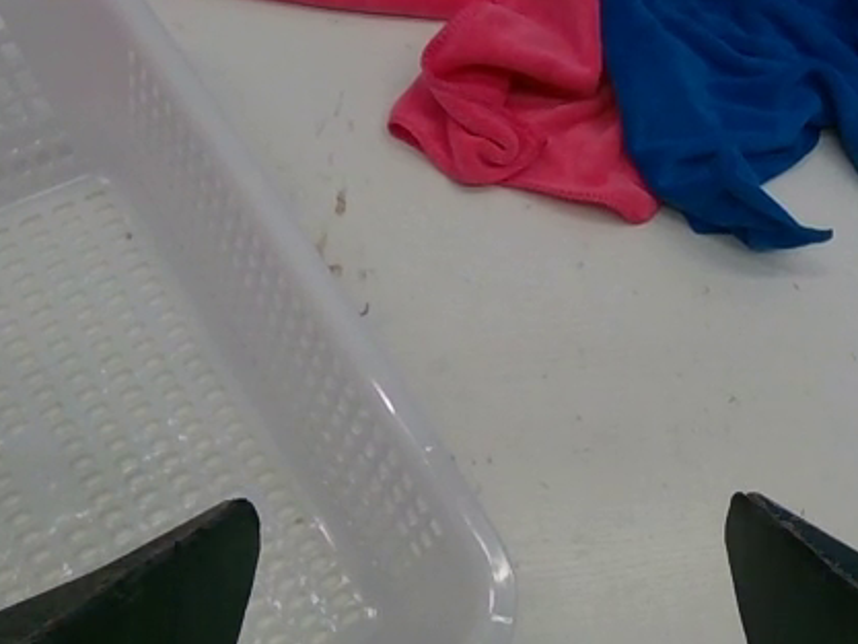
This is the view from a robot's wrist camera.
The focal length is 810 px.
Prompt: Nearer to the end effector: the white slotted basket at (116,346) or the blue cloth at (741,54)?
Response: white slotted basket

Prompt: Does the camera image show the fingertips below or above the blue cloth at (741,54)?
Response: below

